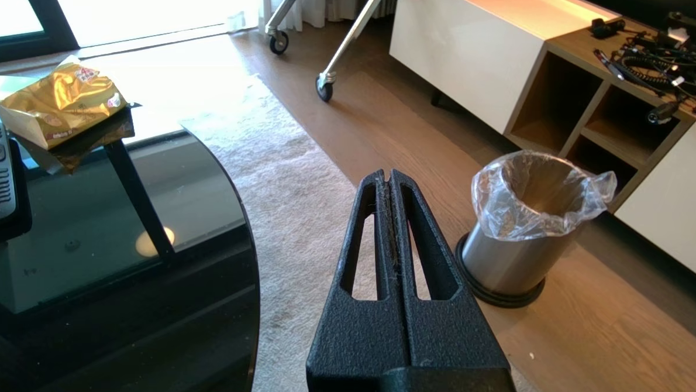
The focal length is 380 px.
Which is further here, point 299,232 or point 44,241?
point 299,232

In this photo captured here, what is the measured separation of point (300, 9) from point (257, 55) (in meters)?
0.370

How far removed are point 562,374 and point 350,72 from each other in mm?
1296

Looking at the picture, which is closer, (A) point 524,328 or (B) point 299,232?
(A) point 524,328

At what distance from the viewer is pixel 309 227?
1.014 meters

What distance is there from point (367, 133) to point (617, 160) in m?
0.750

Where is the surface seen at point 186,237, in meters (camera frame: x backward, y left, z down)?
(-0.433, 0.182, 0.048)

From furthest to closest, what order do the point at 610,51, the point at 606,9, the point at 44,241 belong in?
1. the point at 606,9
2. the point at 610,51
3. the point at 44,241

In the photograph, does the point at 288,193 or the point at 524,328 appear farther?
the point at 288,193

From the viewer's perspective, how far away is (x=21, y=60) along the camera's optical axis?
5.012 feet

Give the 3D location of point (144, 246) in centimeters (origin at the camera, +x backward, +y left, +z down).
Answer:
(-42.2, 22.4, 5.5)

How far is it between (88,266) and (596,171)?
1.135 meters

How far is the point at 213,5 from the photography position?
69.44 inches

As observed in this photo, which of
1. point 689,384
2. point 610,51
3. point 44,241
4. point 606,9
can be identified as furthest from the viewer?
point 606,9

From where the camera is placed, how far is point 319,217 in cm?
103.9

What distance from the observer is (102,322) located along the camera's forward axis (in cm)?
36.1

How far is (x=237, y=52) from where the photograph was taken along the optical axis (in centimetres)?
166.6

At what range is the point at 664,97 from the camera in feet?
2.562

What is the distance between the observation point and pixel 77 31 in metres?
1.602

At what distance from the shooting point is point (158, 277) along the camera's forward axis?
398 millimetres

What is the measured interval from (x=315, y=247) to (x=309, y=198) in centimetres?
16.9

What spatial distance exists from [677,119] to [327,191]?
825 mm

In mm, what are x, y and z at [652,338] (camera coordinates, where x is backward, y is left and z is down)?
(-851, -698, 326)
